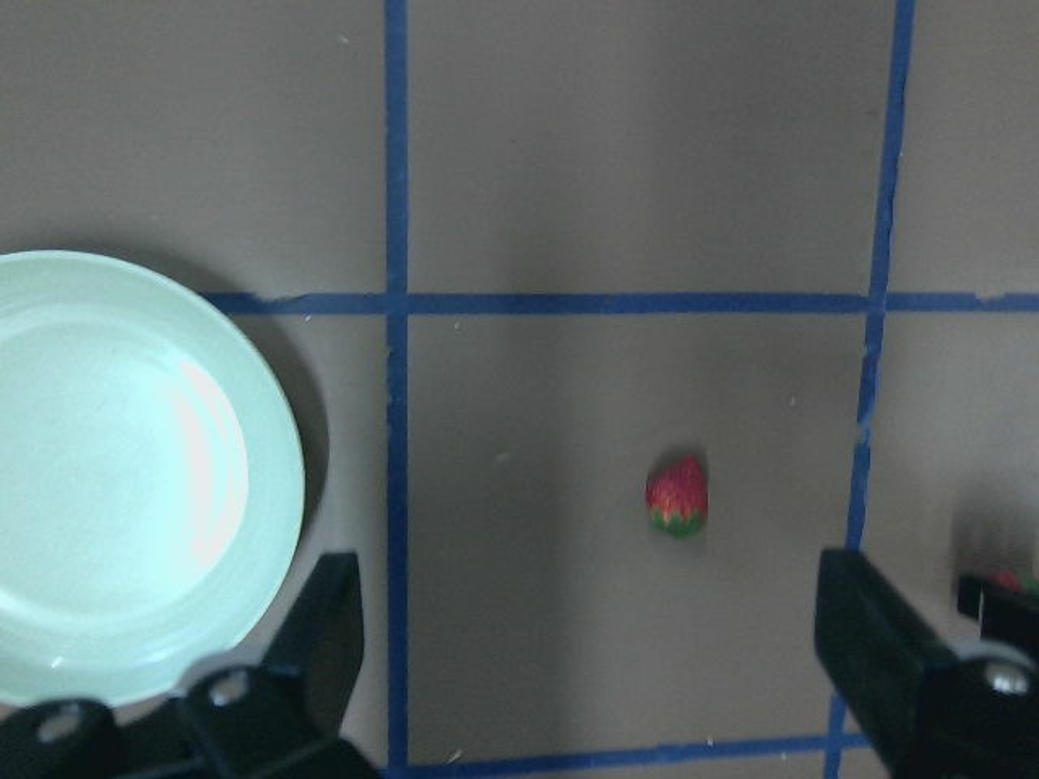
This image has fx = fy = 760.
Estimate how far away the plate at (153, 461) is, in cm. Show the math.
Real size ~ 19.0 cm
Edge pixels: (151, 273), (151, 693)
Size in the image = 693 - 273 = 420 px
Depth = focal length * real size / size in the image = 760 * 19.0 / 420 = 34.4 cm
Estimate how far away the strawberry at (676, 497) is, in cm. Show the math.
Real size ~ 3.4 cm
Edge pixels: (676, 464), (676, 536)
Size in the image = 536 - 464 = 72 px
Depth = focal length * real size / size in the image = 760 * 3.4 / 72 = 35.9 cm
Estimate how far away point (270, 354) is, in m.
0.347
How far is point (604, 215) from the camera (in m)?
0.355
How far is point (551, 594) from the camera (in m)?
0.387
